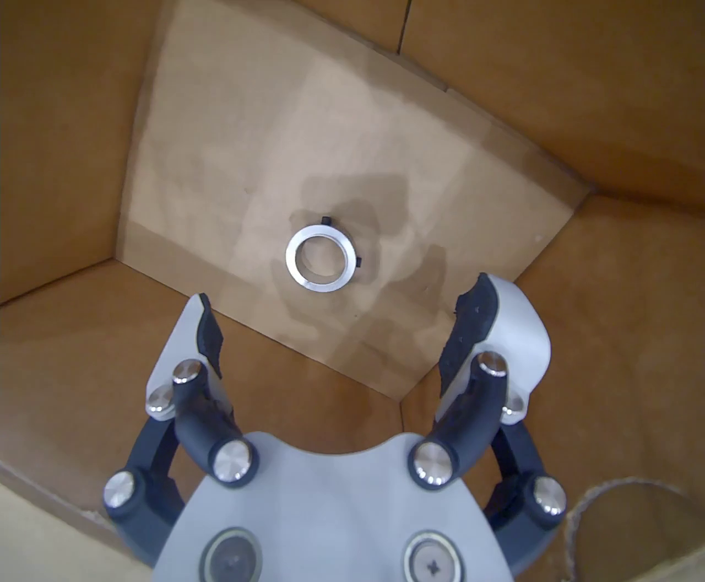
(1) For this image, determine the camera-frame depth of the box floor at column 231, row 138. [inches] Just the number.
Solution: 6.6
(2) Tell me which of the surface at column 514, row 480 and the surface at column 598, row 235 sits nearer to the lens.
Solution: surface at column 514, row 480
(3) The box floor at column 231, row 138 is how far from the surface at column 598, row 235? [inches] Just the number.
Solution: 9.1
